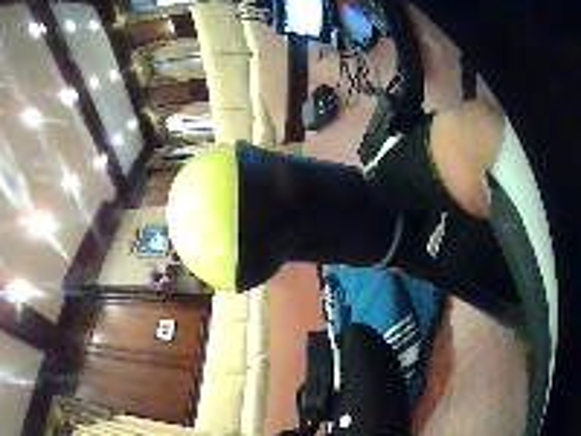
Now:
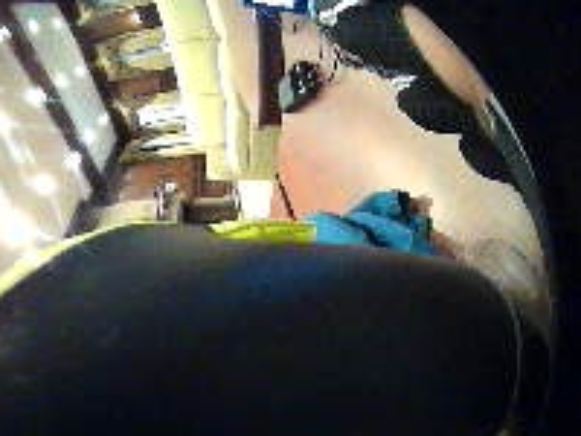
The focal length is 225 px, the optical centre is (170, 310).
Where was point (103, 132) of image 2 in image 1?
[131, 136]
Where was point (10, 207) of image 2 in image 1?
[35, 199]
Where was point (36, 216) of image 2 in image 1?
[60, 211]
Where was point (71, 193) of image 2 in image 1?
[95, 192]
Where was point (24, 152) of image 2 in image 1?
[53, 148]
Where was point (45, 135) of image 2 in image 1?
[74, 133]
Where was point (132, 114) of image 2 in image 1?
[160, 122]
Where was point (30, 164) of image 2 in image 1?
[58, 160]
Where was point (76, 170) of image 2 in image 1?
[103, 170]
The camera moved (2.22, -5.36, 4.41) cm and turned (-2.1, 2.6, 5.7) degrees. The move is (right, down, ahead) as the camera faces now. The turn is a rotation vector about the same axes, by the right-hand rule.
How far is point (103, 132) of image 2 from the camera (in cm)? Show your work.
Match in image 1: (131, 136)
Lens distortion: too large to triangulate
Depth ~ 492.0 cm
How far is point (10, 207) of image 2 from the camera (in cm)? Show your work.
Match in image 1: (35, 199)
Lens distortion: too large to triangulate
Depth ~ 326.6 cm
